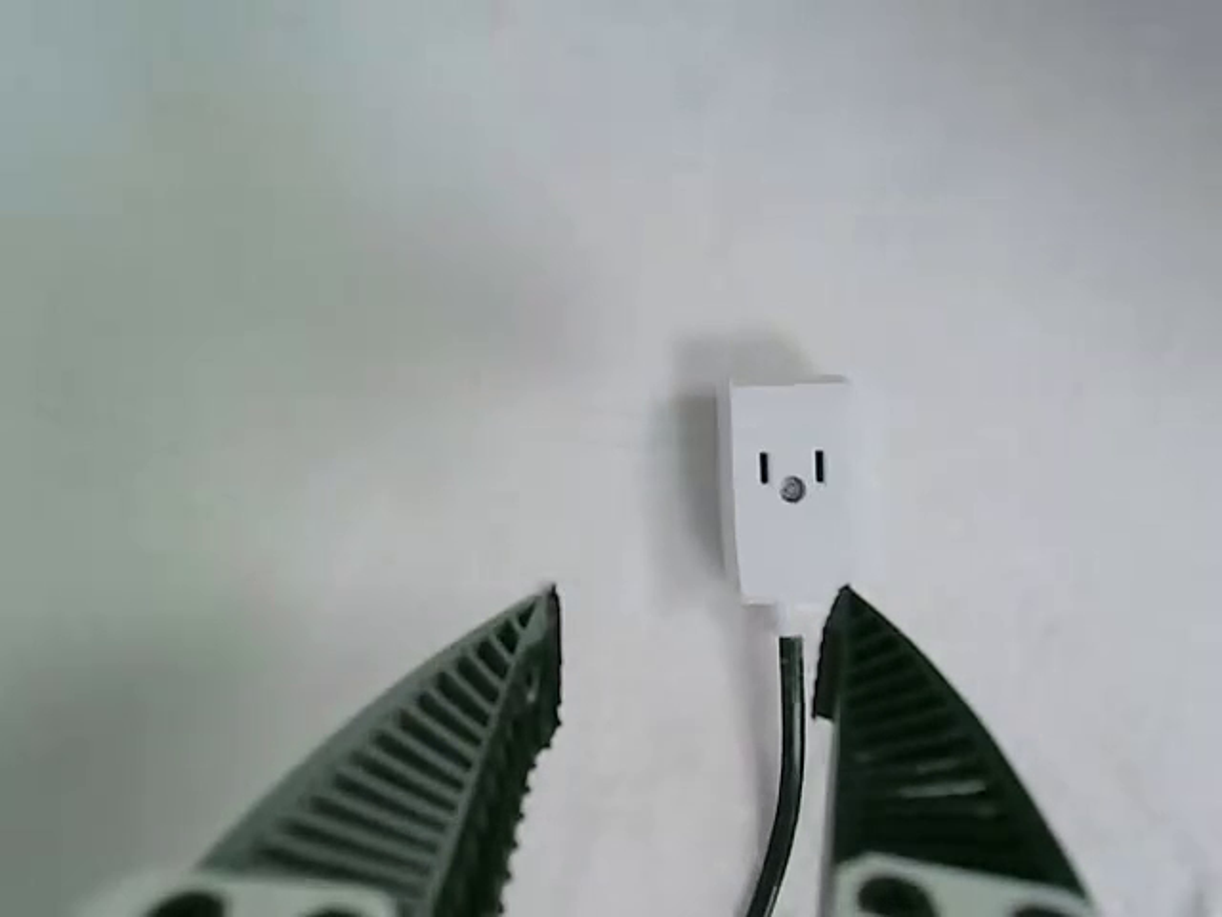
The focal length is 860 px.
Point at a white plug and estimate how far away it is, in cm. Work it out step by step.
Location: (787, 438)
Endpoints: (784, 386), (792, 608)
Span in pixels = √((792 - 784)² + (608 - 386)²) = 222 px
Physical span ≈ 4.7 cm
Distance = focal length × physical span / span in pixels = 860 × 4.7 / 222 = 18.2 cm
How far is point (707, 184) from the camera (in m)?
0.184
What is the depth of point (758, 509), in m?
0.180
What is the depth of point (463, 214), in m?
0.185
